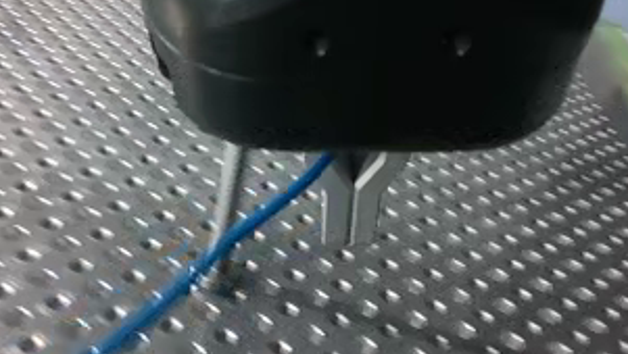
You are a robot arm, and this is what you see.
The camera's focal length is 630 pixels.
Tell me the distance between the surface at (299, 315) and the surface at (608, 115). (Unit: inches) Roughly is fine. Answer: approximately 13 inches
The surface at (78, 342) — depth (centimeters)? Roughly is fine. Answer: approximately 21 centimeters
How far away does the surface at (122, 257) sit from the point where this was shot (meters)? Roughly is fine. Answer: approximately 0.25 meters
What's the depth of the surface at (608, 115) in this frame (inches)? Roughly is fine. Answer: approximately 19 inches
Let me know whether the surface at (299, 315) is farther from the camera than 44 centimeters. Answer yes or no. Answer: no
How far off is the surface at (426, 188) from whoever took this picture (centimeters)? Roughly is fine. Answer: approximately 34 centimeters
